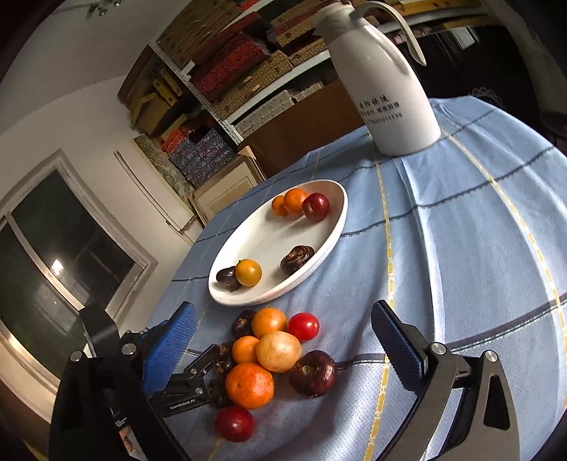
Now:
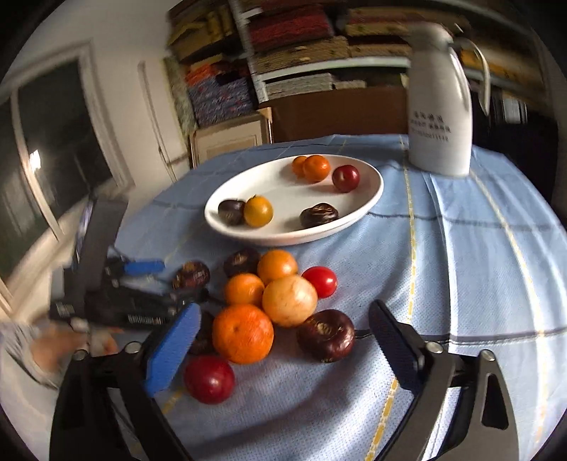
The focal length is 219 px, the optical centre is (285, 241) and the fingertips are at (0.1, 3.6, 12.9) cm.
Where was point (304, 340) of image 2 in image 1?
[295, 382]
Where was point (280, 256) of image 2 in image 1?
[265, 314]
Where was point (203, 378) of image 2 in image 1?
[227, 424]
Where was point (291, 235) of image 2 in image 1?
[275, 289]
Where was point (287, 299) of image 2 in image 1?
[270, 353]
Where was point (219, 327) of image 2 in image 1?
[228, 386]
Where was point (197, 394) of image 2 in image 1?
[226, 436]
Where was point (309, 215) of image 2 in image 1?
[285, 265]
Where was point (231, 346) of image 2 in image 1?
[239, 398]
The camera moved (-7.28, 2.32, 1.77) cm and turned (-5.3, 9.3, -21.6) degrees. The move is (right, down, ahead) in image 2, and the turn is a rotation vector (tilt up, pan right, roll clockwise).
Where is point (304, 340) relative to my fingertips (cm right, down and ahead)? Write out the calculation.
Same point in image 1: (295, 382)
Lens distortion: too large to triangulate
Depth ≈ 14.3 cm
Right of the camera ≈ 1.4 cm
Down from the camera ≈ 7.0 cm
Offset = (right, down, depth) − fingertips = (1.4, 7.0, 14.3) − (0.1, 3.6, 12.9) = (1.3, 3.4, 1.4) cm
Would the fingertips close on that exact spot? no
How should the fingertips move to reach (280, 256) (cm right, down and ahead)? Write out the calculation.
Same point in image 1: (265, 314)
Lens distortion: small
With the camera's turn undone = (265, 314) rotated by (5.3, -9.3, 21.6) degrees = (208, 276)
Shift in x = 208 − 280 = -72 px
Pixels from centre = 208 − 285 = -77 px
Depth = (focal length × move right − pixels from centre × move ahead) / shift = (219 × (-7.28) − (-77) × 1.77) / (-72) = (-1594.32 − (-136.29)) / (-72) = -1458.03 / (-72) = 20.3 cm
Right of the camera = (x − centre x) × depth / focal length = (280 − 285) × 20.3 / 219 = -0.5 cm
Down from the camera = (y − centre y) × depth / focal length = (256 − 241) × 20.3 / 219 = 1.4 cm
Offset = (right, down, depth) − fingertips = (-0.5, 1.4, 20.3) − (0.1, 3.6, 12.9) = (-0.6, -2.2, 7.4) cm
Would the fingertips close on that exact spot? no
